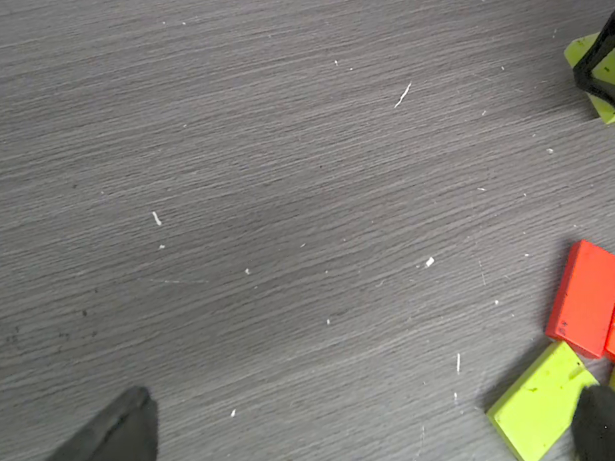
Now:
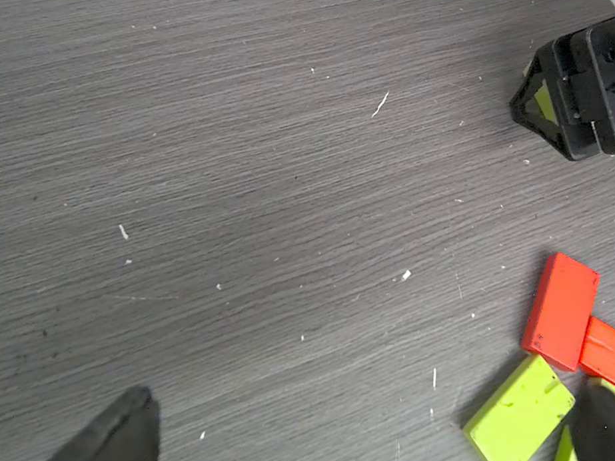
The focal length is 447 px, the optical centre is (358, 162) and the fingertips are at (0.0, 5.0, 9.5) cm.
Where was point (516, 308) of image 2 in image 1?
[541, 295]
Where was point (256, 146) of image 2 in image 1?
[282, 137]
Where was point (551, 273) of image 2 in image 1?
[575, 261]
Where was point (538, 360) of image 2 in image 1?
[563, 346]
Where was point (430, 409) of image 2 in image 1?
[454, 393]
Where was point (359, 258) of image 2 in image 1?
[383, 245]
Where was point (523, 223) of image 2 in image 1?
[547, 211]
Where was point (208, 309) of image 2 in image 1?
[237, 293]
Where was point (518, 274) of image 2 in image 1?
[542, 262]
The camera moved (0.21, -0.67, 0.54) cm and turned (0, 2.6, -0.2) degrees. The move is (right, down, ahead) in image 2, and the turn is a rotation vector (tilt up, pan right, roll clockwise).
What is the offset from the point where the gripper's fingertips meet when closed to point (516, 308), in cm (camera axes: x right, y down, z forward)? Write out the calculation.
Match in image 1: (541, 295)
Lens distortion: small, but non-square pixels can throw off triangulation
Depth by eye ~ 28.1 cm
Right of the camera ~ 9.9 cm
Down from the camera ~ 8.6 cm
Offset = (right, down, depth) - fingertips = (9.9, 8.6, 28.1) - (0.0, 5.0, 9.5) = (9.9, 3.6, 18.6) cm
Between the fingers? no
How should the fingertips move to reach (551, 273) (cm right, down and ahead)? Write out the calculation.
Match in image 1: (575, 261)
Lens distortion: small, but non-square pixels can throw off triangulation
Depth by eye ~ 27.6 cm
Right of the camera ~ 11.9 cm
Down from the camera ~ 6.4 cm
Offset = (right, down, depth) - fingertips = (11.9, 6.4, 27.6) - (0.0, 5.0, 9.5) = (11.9, 1.4, 18.1) cm
Between the fingers? no
